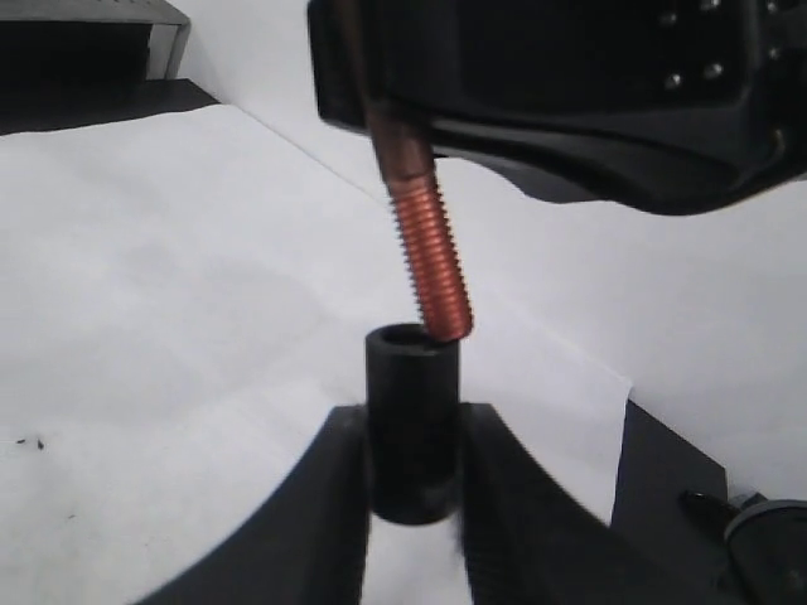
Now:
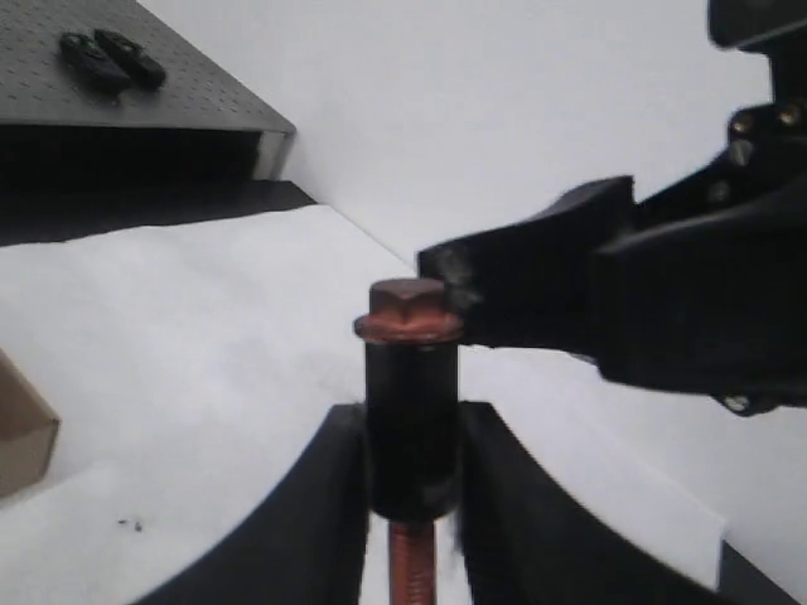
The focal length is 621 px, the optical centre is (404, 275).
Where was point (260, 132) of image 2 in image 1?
[149, 25]
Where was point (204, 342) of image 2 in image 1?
[108, 253]
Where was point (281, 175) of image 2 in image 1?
[177, 73]
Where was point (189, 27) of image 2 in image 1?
out of view
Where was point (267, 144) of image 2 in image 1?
[159, 38]
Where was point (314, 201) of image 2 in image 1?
[217, 100]
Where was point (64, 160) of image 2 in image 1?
out of view
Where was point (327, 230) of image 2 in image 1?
[234, 131]
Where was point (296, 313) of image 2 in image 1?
[208, 219]
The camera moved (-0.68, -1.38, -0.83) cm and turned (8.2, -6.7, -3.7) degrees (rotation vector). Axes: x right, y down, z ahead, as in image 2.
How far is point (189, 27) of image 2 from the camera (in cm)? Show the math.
Same point in image 1: out of view, so can't triangulate
Depth by eye ≈ 88.5 cm
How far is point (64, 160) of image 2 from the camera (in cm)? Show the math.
Same point in image 1: out of view, so can't triangulate
Depth by eye ≈ 59.2 cm
